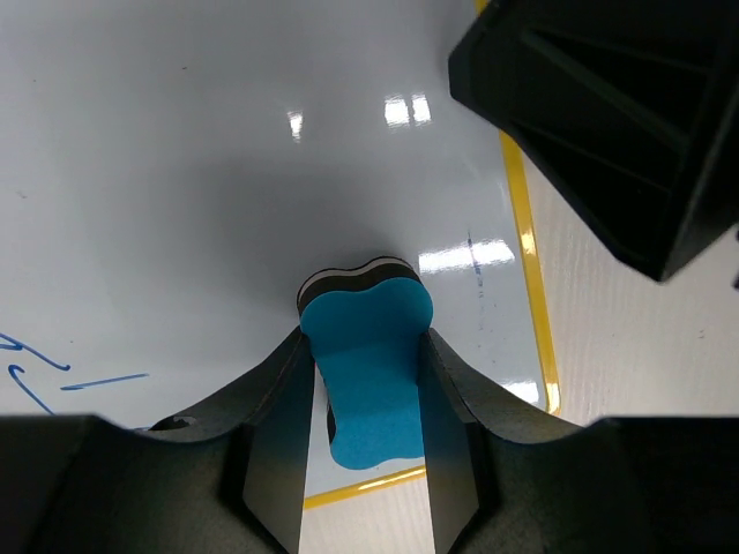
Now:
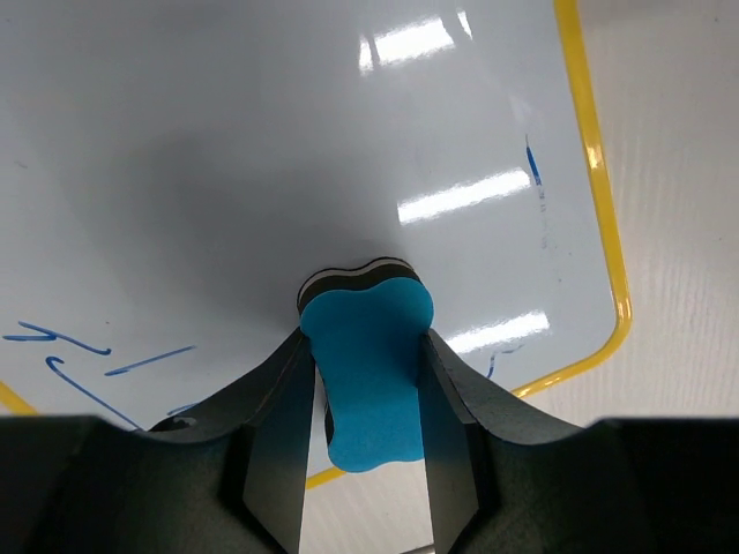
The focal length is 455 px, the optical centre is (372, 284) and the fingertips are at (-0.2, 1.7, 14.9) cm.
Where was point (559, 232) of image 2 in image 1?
[494, 319]
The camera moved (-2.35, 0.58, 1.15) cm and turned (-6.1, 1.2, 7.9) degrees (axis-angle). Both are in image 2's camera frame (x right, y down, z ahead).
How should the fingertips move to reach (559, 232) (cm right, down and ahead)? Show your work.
Match in image 1: (494, 319)
Lens distortion: small
Without the rotation = (494, 319) rotated by (6.1, -1.2, -7.9) degrees = (484, 254)
Shift in x = 484 - 559 = -75 px
Pixels from centre = 484 - 372 = 112 px
Depth = (focal length · move right - pixels from centre · move ahead) / shift = (455 · (-2.35) - 112 · 1.15) / (-75) = (-1069.25 - 128.8) / (-75) = -1198.05 / (-75) = 16.0 cm
Right of the camera = (x - centre x) · depth / focal length = (559 - 372) · 16.0 / 455 = 6.6 cm
Down from the camera = (y - centre y) · depth / focal length = (232 - 284) · 16.0 / 455 = -1.8 cm
From the fingertips = (right, down, depth) - fingertips = (6.6, -1.8, 16.0) - (-0.2, 1.7, 14.9) = (6.8, -3.5, 1.1) cm
Would closing now pinch that exact spot? no
